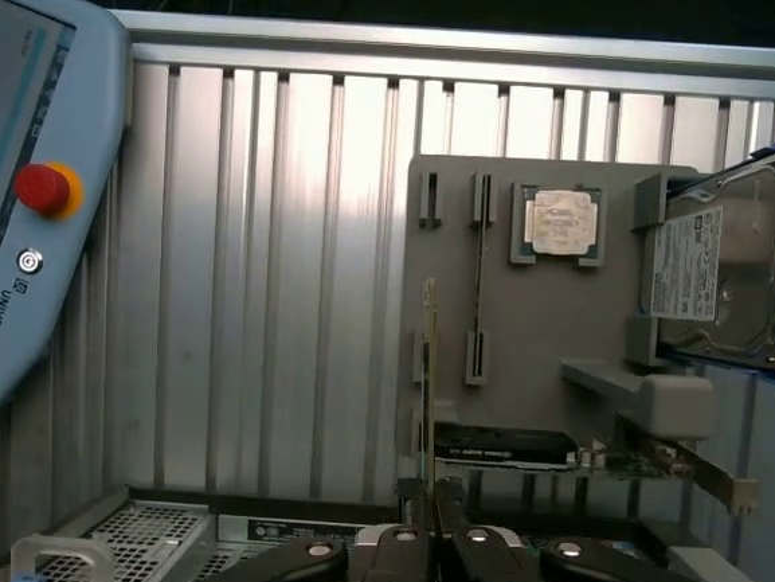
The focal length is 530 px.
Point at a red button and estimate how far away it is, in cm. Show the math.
Position in the image: (40, 187)
Opposite edges: (32, 208), (51, 168)
Size in pixels = √((51 − 32)² + (208 − 168)²) = 44 px
Real size ≈ 2.8 cm
Distance = focal length × real size ÷ size in pixels = 530 × 2.8 ÷ 44 = 33.7 cm
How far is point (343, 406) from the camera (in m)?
0.39
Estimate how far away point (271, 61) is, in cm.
38.0
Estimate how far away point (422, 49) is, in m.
0.38
